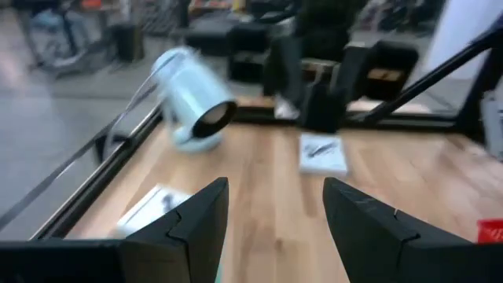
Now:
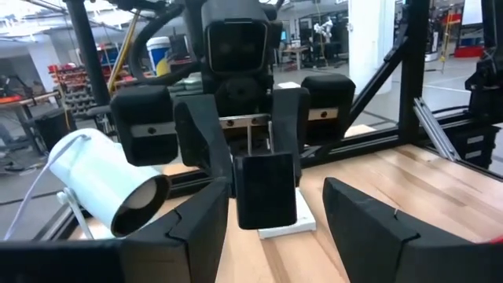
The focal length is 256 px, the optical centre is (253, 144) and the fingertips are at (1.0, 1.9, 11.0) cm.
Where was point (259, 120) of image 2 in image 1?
[329, 68]
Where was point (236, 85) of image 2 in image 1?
[321, 35]
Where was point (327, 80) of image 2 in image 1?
[398, 46]
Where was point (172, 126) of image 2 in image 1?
[263, 58]
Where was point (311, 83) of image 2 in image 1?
[382, 46]
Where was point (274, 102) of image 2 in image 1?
[346, 56]
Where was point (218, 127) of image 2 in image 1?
[297, 66]
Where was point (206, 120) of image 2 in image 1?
[291, 58]
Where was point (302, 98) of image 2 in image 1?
[368, 57]
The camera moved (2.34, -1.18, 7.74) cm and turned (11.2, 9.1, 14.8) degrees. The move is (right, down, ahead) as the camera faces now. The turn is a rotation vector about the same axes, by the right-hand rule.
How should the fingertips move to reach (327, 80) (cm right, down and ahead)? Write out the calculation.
Match in image 1: (398, 46)
Lens distortion: small
With the camera's turn undone = (398, 46) rotated by (-11.2, -9.1, -14.8) degrees = (322, 80)
Disparity in x = 322 − 327 = -5 px, too small to triangulate
Depth by eye ≈ 20.6 cm
Right of the camera = (x − centre x) × depth ÷ focal length = (327 − 253) × 20.6 ÷ 256 = 6.0 cm
Down from the camera = (y − centre y) × depth ÷ focal length = (80 − 144) × 20.6 ÷ 256 = -5.2 cm
Offset = (right, down, depth) − fingertips = (6.0, -5.2, 20.6) − (1.0, 1.9, 11.0) = (5.0, -7.1, 9.6) cm
If I closed now, would that point be between the fingertips? no
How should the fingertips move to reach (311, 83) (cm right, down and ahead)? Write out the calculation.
Match in image 1: (382, 46)
Lens distortion: small
With the camera's turn undone = (382, 46) rotated by (-11.2, -9.1, -14.8) degrees = (309, 82)
Disparity in x = 309 − 311 = -2 px, too small to triangulate
Depth by eye ≈ 20.4 cm
Right of the camera = (x − centre x) × depth ÷ focal length = (311 − 253) × 20.4 ÷ 256 = 4.6 cm
Down from the camera = (y − centre y) × depth ÷ focal length = (83 − 144) × 20.4 ÷ 256 = -4.9 cm
Offset = (right, down, depth) − fingertips = (4.6, -4.9, 20.4) − (1.0, 1.9, 11.0) = (3.6, -6.8, 9.4) cm
If I closed now, would that point be between the fingertips? no
